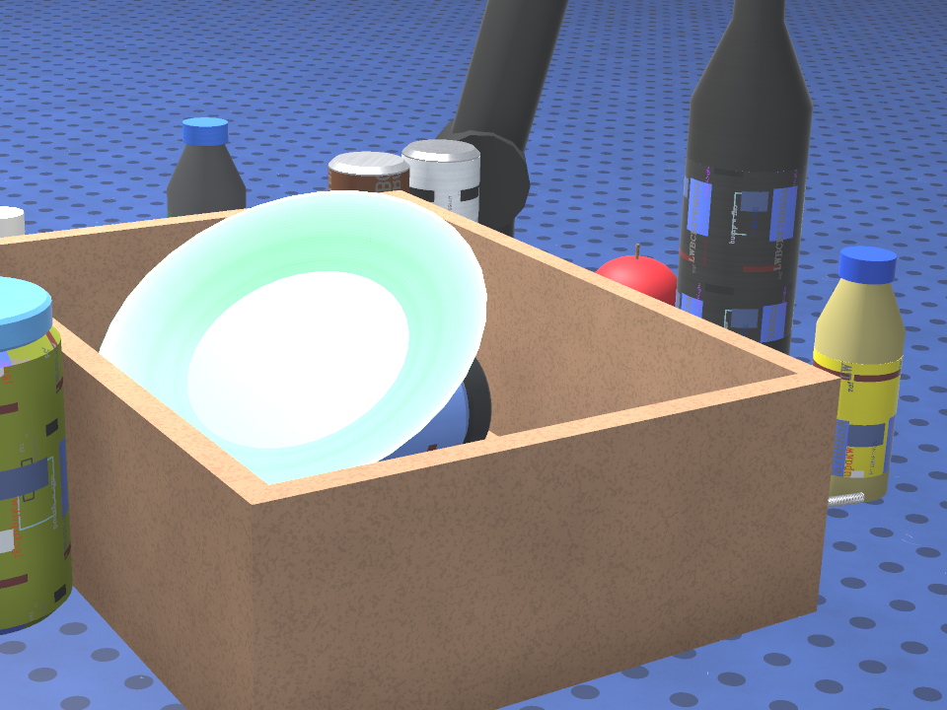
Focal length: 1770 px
closer: the bottle at (x=864, y=367) or point (x=70, y=121):
The bottle at (x=864, y=367).
distance between the bottle at (x=864, y=367) and point (x=271, y=345):
32.0cm.
point (x=271, y=345) vs point (x=26, y=571) nearer camera:
Point (x=26, y=571).
point (x=216, y=520) depth from viewpoint:
69.1cm.
